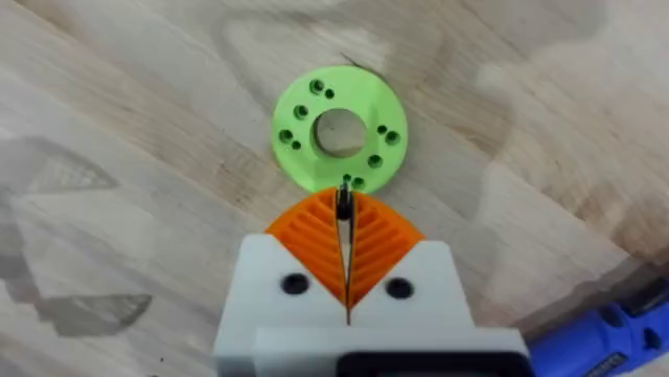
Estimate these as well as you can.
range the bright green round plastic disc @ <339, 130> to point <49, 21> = 20.5 centimeters
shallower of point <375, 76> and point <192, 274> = point <375, 76>
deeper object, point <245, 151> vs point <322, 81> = point <245, 151>
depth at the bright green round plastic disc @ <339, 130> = 26.5 centimeters
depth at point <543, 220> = 28.1 centimeters
